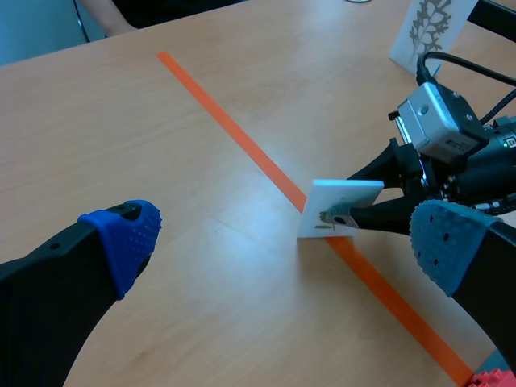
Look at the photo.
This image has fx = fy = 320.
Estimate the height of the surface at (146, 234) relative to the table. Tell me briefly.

Its height is 20.0 cm.

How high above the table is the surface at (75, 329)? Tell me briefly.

Its height is 20.9 cm.

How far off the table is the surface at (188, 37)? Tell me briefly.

Its height is 0.0 cm.

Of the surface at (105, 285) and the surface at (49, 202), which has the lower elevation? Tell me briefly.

The surface at (49, 202) is lower.

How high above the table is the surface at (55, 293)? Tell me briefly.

It's 22.0 cm up.

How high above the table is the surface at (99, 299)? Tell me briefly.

It's 20.4 cm up.

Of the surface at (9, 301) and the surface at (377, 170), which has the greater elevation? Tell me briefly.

It's the surface at (9, 301).

